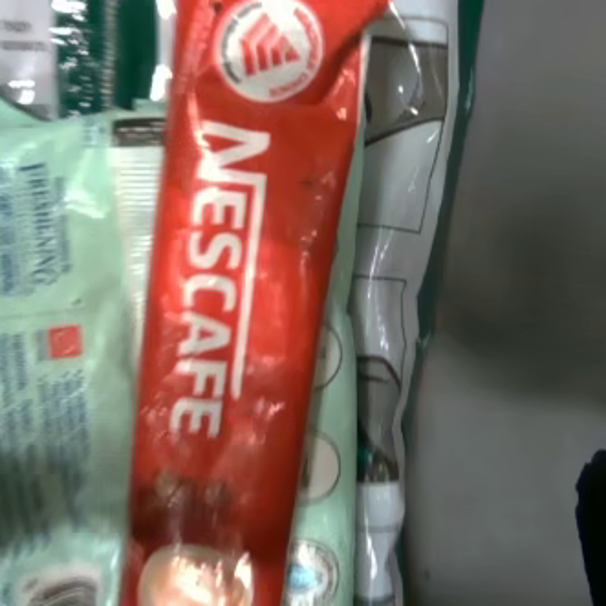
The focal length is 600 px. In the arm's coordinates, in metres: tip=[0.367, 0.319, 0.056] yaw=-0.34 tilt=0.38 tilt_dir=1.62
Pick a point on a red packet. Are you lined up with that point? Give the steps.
Red packet: at (277, 2)
Spot straight below the gripper: (262, 487)
Gap right in the image: about 0.003 m
Gap up in the image: about 0.073 m
Image right, in the arm's axes = (cos(yaw), sin(yaw)) = (cos(-0.34), sin(-0.34)) = (0.943, -0.333)
Image up, in the arm's axes = (-sin(yaw), cos(yaw)) = (0.333, 0.943)
Move = gap right * image right + gap up * image up = 0.003 * (0.943, -0.333) + 0.073 * (0.333, 0.943) = (0.027, 0.068) m
Goal = tip + move = (0.367, 0.319) + (0.027, 0.068) = (0.394, 0.387) m
Distance to move = sqrt(0.027^2 + 0.068^2) = 0.073 m
Lined up (within 0.02 m)? 0.073 >= 0.02, so no
